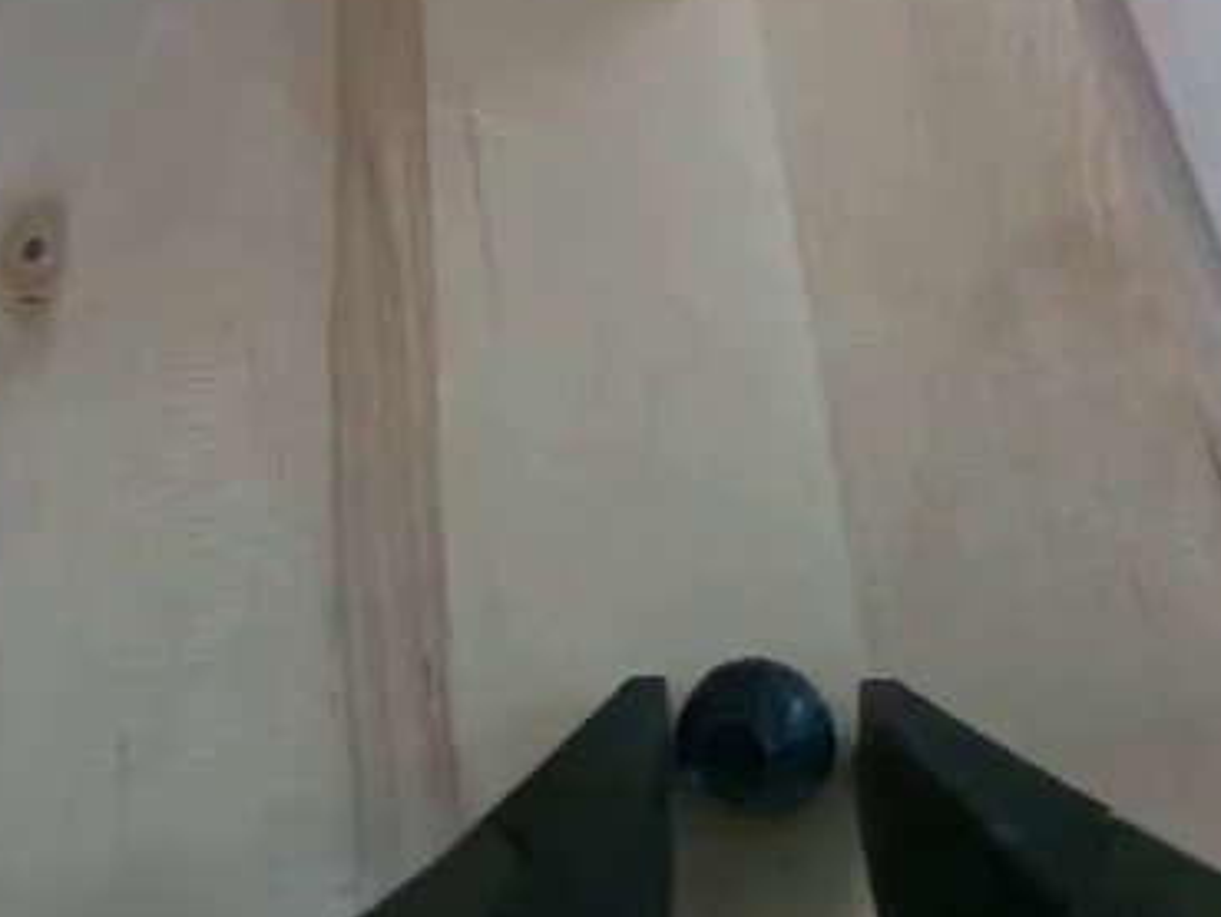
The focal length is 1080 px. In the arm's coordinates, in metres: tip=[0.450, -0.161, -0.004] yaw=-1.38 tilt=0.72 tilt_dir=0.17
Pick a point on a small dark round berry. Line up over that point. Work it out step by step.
Small dark round berry: pixel (752, 723)
Where the gripper would land: (788, 728)
Gap right in the picture ≈ -0.004 m
Gap up in the picture ≈ 0.000 m
Picture right, in the arm's axes = (cos(yaw), sin(yaw)) = (cos(-1.38), sin(-1.38)) = (0.190, -0.982)
Picture up, in the arm's axes = (-sin(yaw), cos(yaw)) = (0.982, 0.190)
Move = gap right × picture right + gap up × picture up = -0.004 × (0.190, -0.982) + 0.000 × (0.982, 0.190) = (-0.001, 0.004) m
New position = tip + move = (0.450, -0.161) + (-0.001, 0.004) = (0.449, -0.157) m
Distance to move = √((-0.001)² + 0.004²) = 0.004 m
Already lined up (within 0.02 m)? 0.004 < 0.02, so yes
